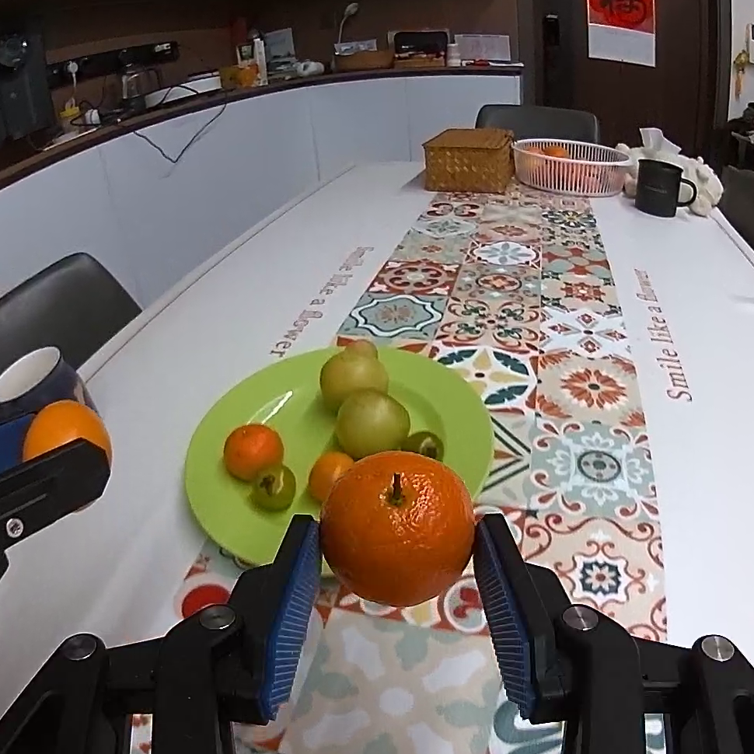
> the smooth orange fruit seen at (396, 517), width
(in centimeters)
Around 3.9 cm
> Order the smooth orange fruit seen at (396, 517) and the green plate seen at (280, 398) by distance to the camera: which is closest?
The smooth orange fruit
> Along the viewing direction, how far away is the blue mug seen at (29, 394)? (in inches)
Around 11.8 in
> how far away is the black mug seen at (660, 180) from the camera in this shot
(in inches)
Around 27.9 in
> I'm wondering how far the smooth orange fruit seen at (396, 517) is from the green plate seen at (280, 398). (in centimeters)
Around 29.1 cm
